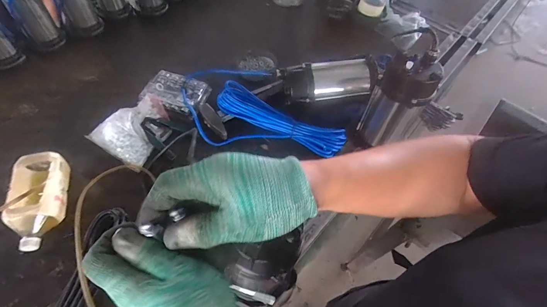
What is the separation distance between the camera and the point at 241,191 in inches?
8.87

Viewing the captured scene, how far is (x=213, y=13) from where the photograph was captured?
129.3cm

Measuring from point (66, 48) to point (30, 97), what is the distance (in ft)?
0.805

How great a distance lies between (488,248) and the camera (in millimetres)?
246

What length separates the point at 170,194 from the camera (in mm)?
236

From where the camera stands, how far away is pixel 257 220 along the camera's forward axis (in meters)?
0.227

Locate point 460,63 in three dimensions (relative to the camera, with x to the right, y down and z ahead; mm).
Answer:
(723, -350, 1120)

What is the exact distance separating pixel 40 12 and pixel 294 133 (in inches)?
33.92

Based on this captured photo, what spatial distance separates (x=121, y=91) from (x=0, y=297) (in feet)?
1.859

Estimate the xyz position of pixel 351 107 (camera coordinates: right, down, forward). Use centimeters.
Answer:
(22.8, -13.5, 84.7)

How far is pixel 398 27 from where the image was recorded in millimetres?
1139

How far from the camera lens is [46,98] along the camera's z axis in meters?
0.840

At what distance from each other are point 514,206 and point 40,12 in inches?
48.12

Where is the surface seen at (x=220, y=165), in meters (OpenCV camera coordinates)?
(-0.042, 0.009, 0.231)

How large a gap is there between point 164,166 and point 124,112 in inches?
7.86

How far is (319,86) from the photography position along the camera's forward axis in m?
0.836

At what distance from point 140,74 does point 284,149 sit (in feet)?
1.670

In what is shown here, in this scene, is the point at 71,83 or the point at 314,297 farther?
the point at 314,297

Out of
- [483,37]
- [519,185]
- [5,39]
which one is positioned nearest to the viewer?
[519,185]

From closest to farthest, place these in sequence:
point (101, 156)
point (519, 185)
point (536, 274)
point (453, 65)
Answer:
point (536, 274) < point (519, 185) < point (101, 156) < point (453, 65)

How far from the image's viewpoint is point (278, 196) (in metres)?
0.231

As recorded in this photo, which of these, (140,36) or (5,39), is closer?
(5,39)

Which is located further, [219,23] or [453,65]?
[219,23]
